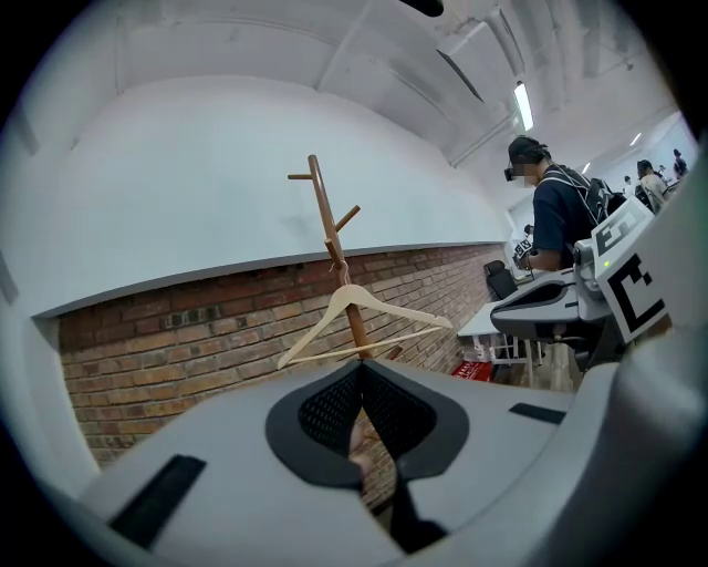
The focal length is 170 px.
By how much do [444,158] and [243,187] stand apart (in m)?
2.894

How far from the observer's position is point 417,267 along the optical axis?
110.2cm

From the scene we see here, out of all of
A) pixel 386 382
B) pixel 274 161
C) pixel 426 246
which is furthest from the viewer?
pixel 426 246

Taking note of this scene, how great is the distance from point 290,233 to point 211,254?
0.870ft

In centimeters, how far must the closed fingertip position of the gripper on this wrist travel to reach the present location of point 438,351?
108.5

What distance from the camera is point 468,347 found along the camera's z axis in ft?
3.451

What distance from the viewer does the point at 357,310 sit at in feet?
1.350

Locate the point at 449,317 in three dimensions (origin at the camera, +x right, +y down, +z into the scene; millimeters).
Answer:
(695, 269, 1136)

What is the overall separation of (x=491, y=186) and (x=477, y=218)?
281.8 cm

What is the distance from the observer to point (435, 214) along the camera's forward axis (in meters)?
1.184

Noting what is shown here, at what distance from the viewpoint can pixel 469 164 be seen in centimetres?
275.8

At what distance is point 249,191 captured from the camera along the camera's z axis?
50.9 centimetres

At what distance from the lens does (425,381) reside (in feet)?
0.248

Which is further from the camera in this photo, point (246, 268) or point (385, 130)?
point (385, 130)

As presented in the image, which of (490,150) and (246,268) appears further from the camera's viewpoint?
(490,150)

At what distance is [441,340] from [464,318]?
409 millimetres

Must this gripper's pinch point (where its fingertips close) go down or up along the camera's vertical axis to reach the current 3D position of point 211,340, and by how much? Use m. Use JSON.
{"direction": "down", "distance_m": 0.151}

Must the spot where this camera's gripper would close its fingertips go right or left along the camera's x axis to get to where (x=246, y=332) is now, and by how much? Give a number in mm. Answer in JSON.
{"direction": "left", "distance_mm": 399}

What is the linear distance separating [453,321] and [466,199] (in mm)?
1738

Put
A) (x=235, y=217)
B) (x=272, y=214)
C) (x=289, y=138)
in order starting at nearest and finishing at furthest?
(x=235, y=217)
(x=272, y=214)
(x=289, y=138)

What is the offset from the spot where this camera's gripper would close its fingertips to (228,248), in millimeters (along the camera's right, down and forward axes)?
(-401, -154, 328)

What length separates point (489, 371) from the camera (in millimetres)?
903

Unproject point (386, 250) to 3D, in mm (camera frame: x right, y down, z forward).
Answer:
(160, -160, 864)

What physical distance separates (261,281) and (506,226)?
5.026 meters

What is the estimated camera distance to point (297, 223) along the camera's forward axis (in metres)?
0.579

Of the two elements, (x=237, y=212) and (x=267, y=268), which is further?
(x=267, y=268)

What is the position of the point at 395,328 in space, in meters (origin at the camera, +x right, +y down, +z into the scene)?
(0.208, 0.250, 0.854)
